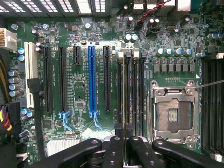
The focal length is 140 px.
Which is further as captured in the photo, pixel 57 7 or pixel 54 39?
pixel 54 39

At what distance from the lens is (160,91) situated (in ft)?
0.645

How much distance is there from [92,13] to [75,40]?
4.4cm

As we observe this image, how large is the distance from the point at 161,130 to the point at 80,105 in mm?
124

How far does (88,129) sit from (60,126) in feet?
0.128

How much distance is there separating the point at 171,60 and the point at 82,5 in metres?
0.142

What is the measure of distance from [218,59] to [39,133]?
10.59 inches

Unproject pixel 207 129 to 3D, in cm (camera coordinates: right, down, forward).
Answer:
(14.4, 6.6, 20.5)

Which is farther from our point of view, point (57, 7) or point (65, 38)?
point (65, 38)

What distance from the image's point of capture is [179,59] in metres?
0.201

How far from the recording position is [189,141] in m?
0.200

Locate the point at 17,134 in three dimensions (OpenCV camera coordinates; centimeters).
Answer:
(-12.8, 6.6, 18.6)

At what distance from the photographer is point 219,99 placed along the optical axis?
20.4cm

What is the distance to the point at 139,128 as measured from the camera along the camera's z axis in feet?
0.656

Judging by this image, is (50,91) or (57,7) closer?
(57,7)

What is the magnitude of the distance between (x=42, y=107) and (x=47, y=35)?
10.3 cm

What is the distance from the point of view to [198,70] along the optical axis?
20.3cm

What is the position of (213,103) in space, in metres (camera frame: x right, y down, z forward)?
(0.153, 0.026, 0.204)

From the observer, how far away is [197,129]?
20.5 centimetres

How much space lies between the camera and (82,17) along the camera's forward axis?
0.193 metres

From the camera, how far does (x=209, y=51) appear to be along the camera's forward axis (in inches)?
7.80
